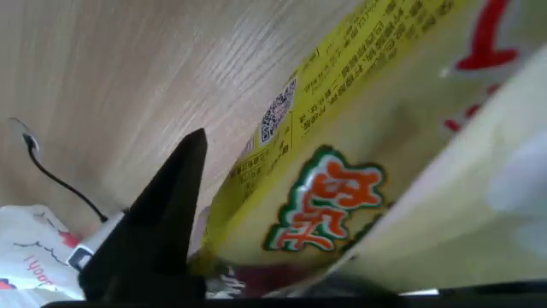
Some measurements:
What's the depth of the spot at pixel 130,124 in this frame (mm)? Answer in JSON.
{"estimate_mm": 288}

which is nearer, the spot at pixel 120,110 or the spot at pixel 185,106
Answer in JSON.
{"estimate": "spot at pixel 185,106"}

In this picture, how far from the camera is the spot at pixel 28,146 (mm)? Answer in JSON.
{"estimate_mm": 430}

